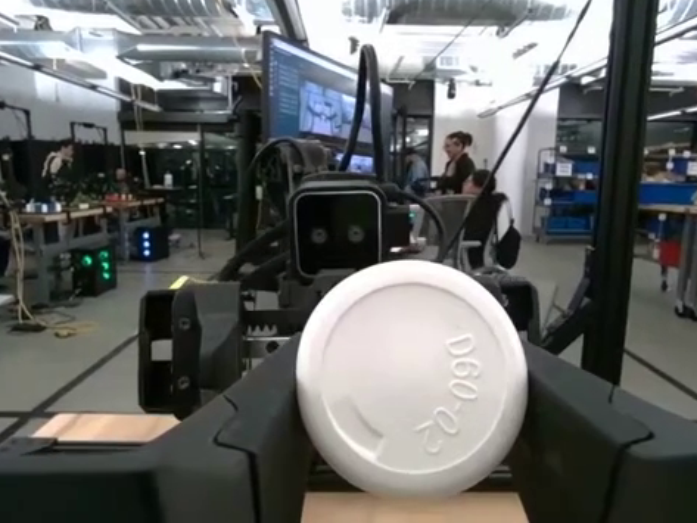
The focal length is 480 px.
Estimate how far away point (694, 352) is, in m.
3.27
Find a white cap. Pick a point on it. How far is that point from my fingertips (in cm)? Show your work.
Where the fingertips would meet: at (395, 346), depth ~ 11.0 cm
White cap: at (411, 369), depth ~ 7.7 cm
Forward = object depth - fingertip depth = 7.7 - 11.0 = -3.3 cm
Right of the fingertips ~ 0.0 cm
Down from the fingertips ~ -0.2 cm
Total distance = sqrt(forward**2 + right**2 + down**2) = sqrt((-3.3)**2 + 0.0**2 + (-0.2)**2) = 3.3 cm
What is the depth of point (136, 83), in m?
5.48
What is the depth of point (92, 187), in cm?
495.7
